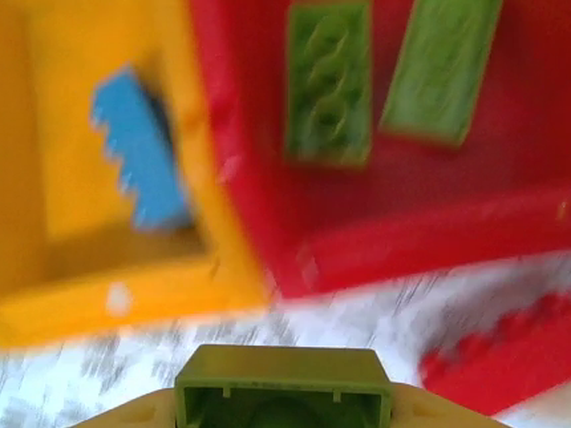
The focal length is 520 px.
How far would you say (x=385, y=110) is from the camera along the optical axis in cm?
20.3

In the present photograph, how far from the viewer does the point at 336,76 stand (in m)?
0.20

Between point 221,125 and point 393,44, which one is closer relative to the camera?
point 221,125

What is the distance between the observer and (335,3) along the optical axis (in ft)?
0.66

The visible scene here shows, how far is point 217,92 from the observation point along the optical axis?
0.15 meters

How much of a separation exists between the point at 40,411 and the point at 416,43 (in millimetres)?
227

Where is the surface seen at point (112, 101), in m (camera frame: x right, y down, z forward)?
(-0.070, -0.045, 0.207)

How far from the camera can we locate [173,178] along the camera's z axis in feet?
0.64

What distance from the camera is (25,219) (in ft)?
0.76

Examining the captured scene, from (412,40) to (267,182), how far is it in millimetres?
91

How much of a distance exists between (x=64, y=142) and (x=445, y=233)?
0.591 ft

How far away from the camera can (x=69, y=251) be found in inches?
9.27

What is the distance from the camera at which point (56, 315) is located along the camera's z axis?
19.3cm

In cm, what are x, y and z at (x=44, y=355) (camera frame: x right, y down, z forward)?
(-11.1, 6.5, 23.3)

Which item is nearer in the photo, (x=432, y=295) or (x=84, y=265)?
(x=432, y=295)

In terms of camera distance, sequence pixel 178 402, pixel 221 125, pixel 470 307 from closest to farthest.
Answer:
pixel 178 402 → pixel 221 125 → pixel 470 307

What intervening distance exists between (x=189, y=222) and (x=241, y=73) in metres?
0.08
